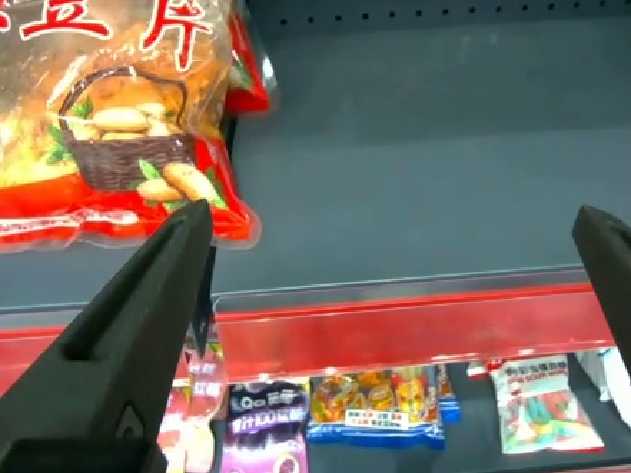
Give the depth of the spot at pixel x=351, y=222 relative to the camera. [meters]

about 0.261 m

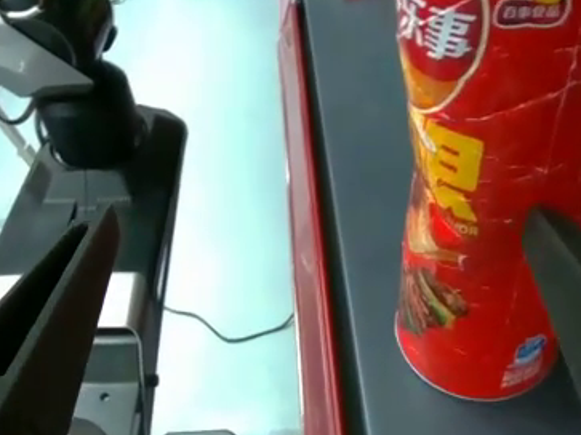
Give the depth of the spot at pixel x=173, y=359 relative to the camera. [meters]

about 1.332 m

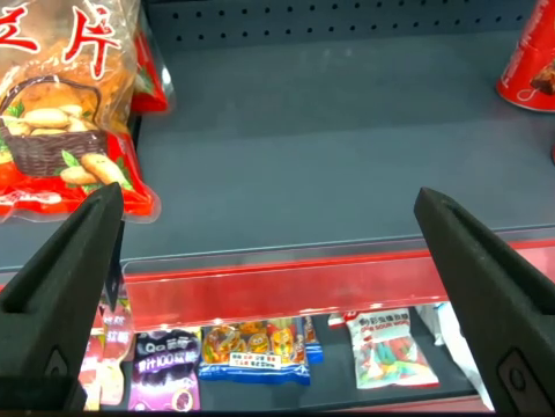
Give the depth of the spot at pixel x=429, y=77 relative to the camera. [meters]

about 0.389 m

